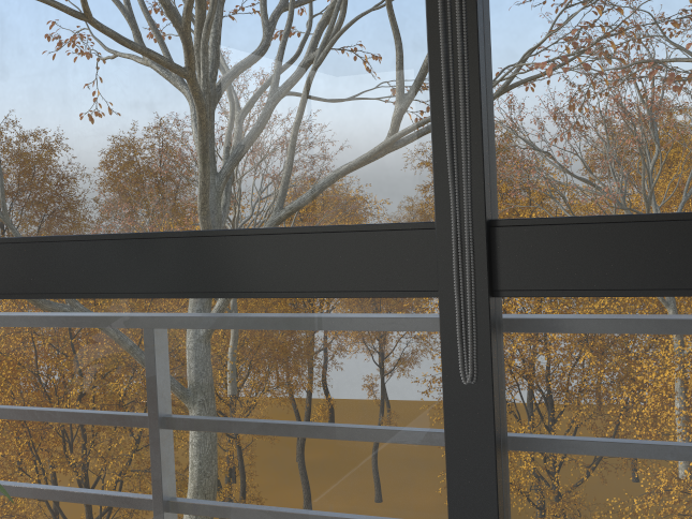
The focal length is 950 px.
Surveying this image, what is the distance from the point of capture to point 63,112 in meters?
3.39

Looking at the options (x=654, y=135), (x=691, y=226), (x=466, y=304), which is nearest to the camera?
(x=691, y=226)

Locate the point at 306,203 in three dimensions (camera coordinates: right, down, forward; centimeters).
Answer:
(-53, -74, 1251)

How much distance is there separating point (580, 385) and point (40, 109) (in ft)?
154

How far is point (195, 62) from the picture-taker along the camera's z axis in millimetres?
14188

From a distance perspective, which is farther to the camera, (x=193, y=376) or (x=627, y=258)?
(x=193, y=376)

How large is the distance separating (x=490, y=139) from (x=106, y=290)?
11.9 ft

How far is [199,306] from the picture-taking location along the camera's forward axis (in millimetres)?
13455

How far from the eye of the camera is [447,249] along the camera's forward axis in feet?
3.77

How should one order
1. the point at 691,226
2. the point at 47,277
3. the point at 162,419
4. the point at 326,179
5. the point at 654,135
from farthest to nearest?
the point at 654,135 > the point at 326,179 > the point at 162,419 > the point at 47,277 > the point at 691,226

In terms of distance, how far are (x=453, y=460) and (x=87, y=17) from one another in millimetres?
11699

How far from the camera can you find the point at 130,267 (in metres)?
1.33

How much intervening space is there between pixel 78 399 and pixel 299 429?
33405 mm

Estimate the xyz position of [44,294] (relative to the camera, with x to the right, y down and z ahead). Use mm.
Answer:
(-449, 52, 1395)

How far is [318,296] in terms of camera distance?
1.24 meters

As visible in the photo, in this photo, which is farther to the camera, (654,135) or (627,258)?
(654,135)

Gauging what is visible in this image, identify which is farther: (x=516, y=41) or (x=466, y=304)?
(x=516, y=41)

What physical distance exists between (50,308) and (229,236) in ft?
42.2

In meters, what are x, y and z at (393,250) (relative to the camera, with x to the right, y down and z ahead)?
(0.06, -0.01, 1.20)

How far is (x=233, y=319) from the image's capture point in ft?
16.6

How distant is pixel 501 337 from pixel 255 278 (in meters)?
3.35

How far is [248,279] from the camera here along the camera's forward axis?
4.17 ft

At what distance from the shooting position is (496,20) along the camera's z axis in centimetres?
305
